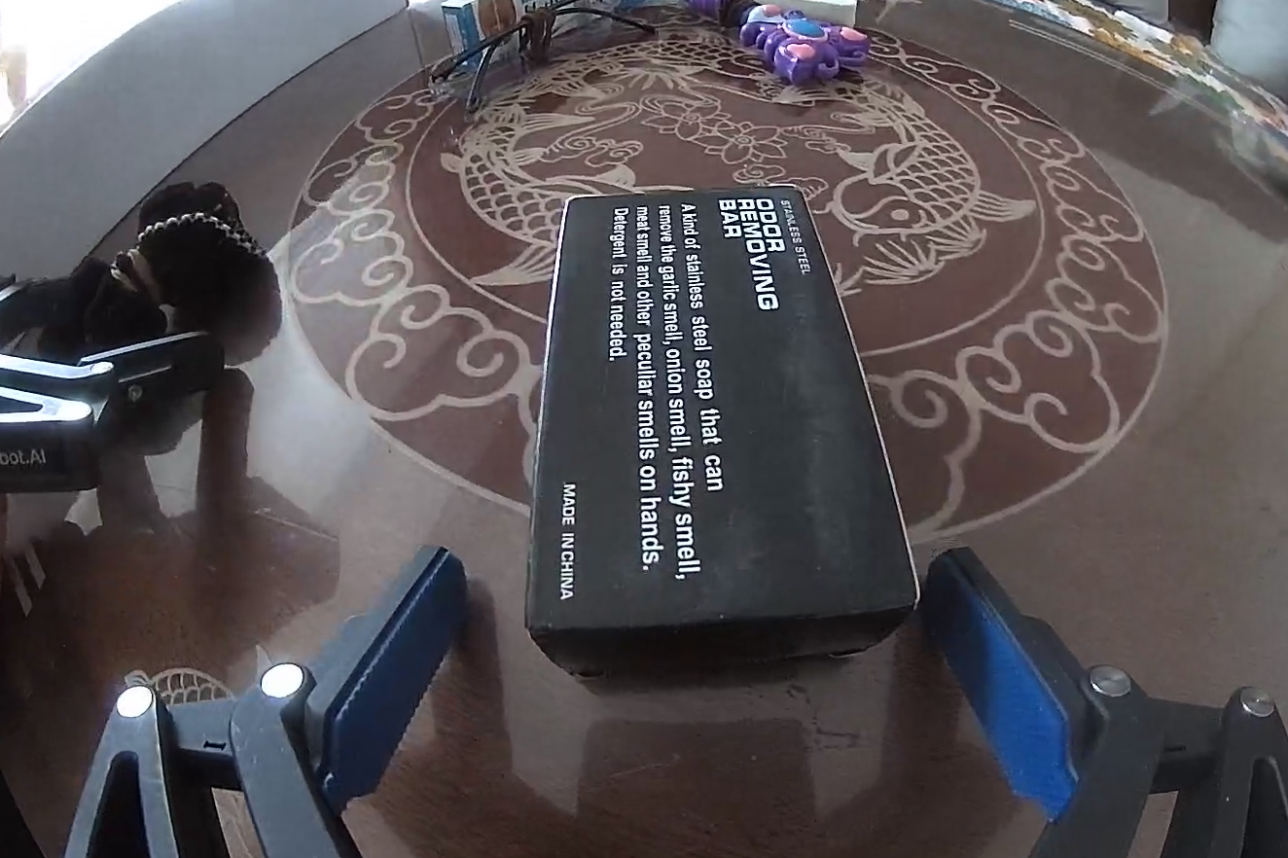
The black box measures 2.3 inches across.
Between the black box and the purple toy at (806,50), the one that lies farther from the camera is the purple toy.
